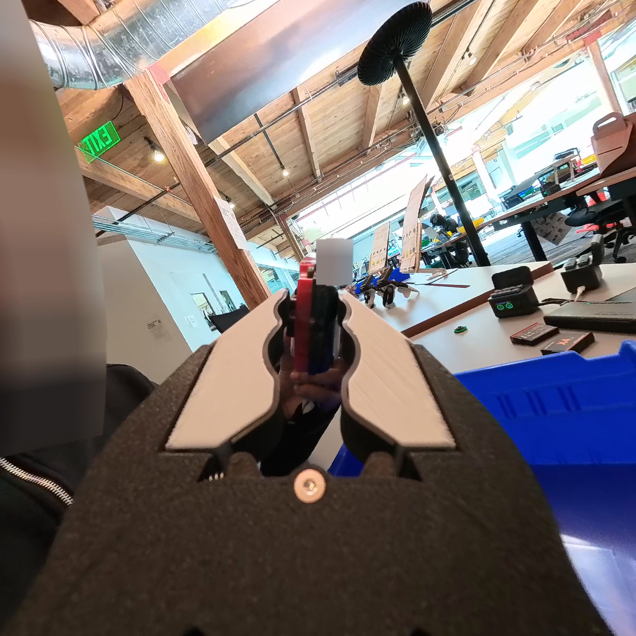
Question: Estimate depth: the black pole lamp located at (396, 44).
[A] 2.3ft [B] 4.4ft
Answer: B

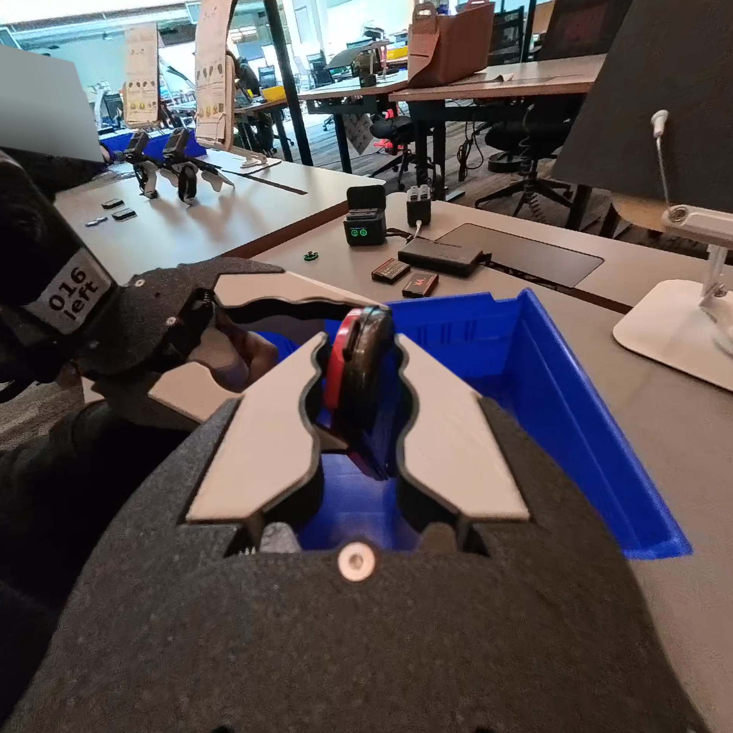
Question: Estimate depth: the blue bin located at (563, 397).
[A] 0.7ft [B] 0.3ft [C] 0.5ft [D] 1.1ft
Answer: A

